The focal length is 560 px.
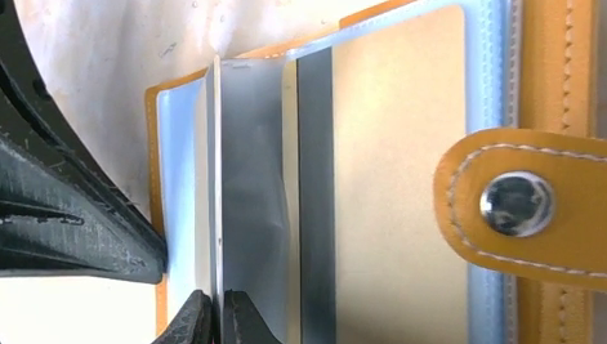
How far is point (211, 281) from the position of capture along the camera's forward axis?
14.8 centimetres

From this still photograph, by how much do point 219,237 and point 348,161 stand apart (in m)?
0.04

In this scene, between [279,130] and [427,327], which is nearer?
[427,327]

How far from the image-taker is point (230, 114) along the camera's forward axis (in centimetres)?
14.7

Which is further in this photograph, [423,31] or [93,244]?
[93,244]

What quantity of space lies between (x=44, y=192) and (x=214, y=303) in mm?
89

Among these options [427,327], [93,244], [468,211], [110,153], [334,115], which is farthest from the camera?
[110,153]

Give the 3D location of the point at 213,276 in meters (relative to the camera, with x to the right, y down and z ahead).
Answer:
(-0.024, 0.028, 0.146)

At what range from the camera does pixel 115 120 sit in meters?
0.24

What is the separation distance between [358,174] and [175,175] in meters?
0.09

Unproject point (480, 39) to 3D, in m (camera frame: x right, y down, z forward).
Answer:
(0.031, -0.024, 0.108)

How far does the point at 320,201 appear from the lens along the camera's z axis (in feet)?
0.45

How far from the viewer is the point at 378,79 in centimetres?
12.6

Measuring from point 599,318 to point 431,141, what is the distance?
0.05 metres

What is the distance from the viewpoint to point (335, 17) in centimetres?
16.4

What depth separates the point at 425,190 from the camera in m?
0.12

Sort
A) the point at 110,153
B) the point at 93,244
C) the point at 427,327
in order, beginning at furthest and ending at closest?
the point at 110,153, the point at 93,244, the point at 427,327

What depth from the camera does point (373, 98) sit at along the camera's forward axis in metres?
0.13

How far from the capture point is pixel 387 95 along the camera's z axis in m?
0.12

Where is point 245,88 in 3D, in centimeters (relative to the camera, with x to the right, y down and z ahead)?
(-1.6, -2.2, 14.9)

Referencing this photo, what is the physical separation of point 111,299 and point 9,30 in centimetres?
12.2

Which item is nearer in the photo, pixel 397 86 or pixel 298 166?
pixel 397 86

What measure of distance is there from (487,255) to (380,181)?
3.9 cm
